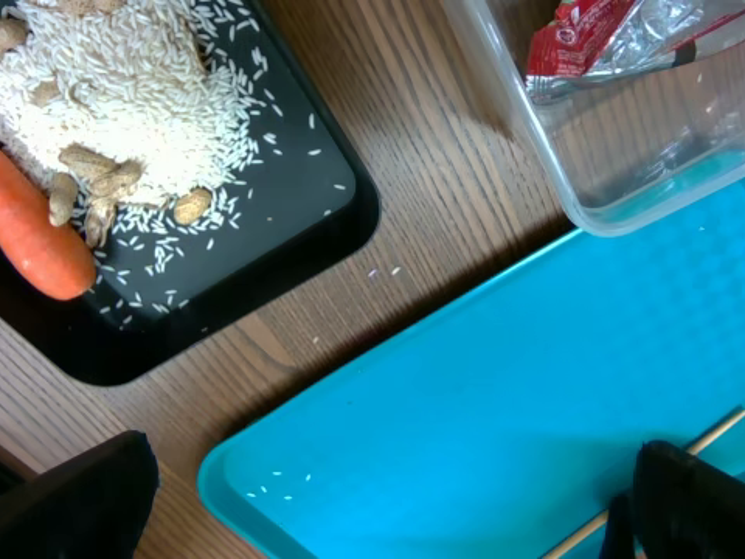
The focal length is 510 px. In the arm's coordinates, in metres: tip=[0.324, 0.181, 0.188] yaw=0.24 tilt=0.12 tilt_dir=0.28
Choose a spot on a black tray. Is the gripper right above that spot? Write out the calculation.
Black tray: at (306, 219)
Where the gripper would land: (349, 185)
Offset right in the picture ≈ -0.024 m
Offset up in the picture ≈ -0.019 m
Picture right, in the arm's axes = (cos(yaw), sin(yaw)) = (cos(0.24), sin(0.24)) = (0.971, 0.238)
Picture up, in the arm's axes = (-sin(yaw), cos(yaw)) = (-0.238, 0.971)
Move = offset right × picture right + offset up × picture up = -0.024 × (0.971, 0.238) + (-0.019) × (-0.238, 0.971) = (-0.019, -0.024) m
New position = tip + move = (0.324, 0.181) + (-0.019, -0.024) = (0.305, 0.157) m
Distance to move = √((-0.019)² + (-0.024)²) = 0.031 m
Lined up (within 0.02 m)? 0.031 ≥ 0.02, so no
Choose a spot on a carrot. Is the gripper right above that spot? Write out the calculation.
Carrot: at (47, 253)
Where the gripper would land: (349, 185)
Offset right in the picture ≈ -0.147 m
Offset up in the picture ≈ -0.024 m
Picture right, in the arm's axes = (cos(yaw), sin(yaw)) = (cos(0.24), sin(0.24)) = (0.971, 0.238)
Picture up, in the arm's axes = (-sin(yaw), cos(yaw)) = (-0.238, 0.971)
Move = offset right × picture right + offset up × picture up = -0.147 × (0.971, 0.238) + (-0.024) × (-0.238, 0.971) = (-0.137, -0.058) m
New position = tip + move = (0.324, 0.181) + (-0.137, -0.058) = (0.187, 0.123) m
Distance to move = √((-0.137)² + (-0.058)²) = 0.149 m
Lined up (within 0.02 m)? 0.149 ≥ 0.02, so no
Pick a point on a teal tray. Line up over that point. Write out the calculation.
Teal tray: at (450, 452)
Where the gripper would land: (349, 185)
Offset right in the picture ≈ 0.068 m
Offset up in the picture ≈ -0.199 m
Picture right, in the arm's axes = (cos(yaw), sin(yaw)) = (cos(0.24), sin(0.24)) = (0.971, 0.238)
Picture up, in the arm's axes = (-sin(yaw), cos(yaw)) = (-0.238, 0.971)
Move = offset right × picture right + offset up × picture up = 0.068 × (0.971, 0.238) + (-0.199) × (-0.238, 0.971) = (0.113, -0.177) m
New position = tip + move = (0.324, 0.181) + (0.113, -0.177) = (0.437, 0.004) m
Distance to move = √(0.113² + (-0.177)²) = 0.210 m
Already lined up (within 0.02 m)? 0.210 ≥ 0.02, so no
